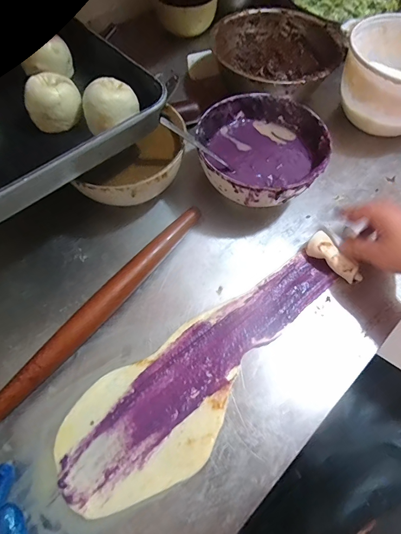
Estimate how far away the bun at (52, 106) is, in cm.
40.8
